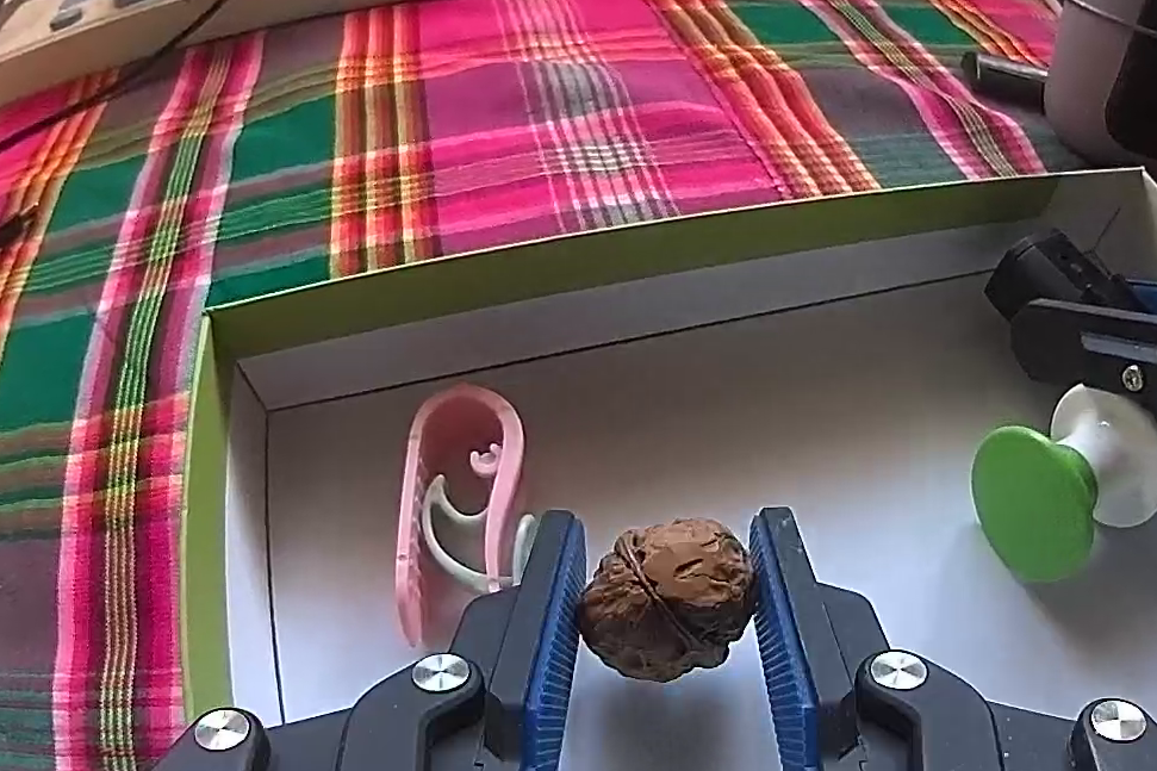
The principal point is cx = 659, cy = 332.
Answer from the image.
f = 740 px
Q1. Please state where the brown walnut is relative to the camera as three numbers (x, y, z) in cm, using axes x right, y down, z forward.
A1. (0.1, 3.5, 9.6)

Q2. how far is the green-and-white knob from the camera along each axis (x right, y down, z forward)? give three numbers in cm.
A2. (7.2, 2.8, 12.2)

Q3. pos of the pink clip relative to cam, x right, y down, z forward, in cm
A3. (-3.7, 2.6, 13.0)

